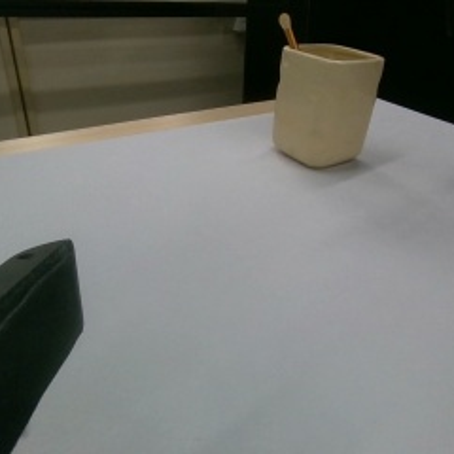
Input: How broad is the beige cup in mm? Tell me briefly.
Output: Best guess: 97 mm.
